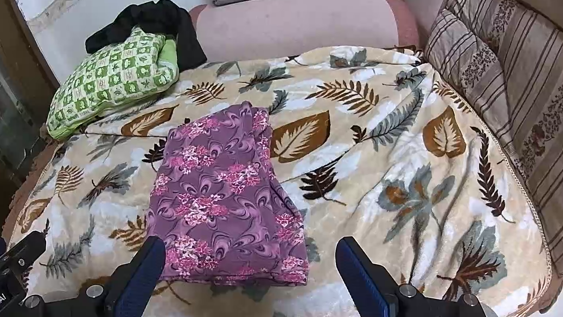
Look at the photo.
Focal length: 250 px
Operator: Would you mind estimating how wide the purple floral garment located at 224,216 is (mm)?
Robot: 205 millimetres
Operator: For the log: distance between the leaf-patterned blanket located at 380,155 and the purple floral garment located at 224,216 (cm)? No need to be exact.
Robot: 28 centimetres
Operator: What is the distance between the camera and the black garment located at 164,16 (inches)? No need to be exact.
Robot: 25 inches
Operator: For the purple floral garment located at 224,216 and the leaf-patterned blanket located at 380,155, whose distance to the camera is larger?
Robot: the leaf-patterned blanket
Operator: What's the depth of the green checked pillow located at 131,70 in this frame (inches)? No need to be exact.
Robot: 24 inches
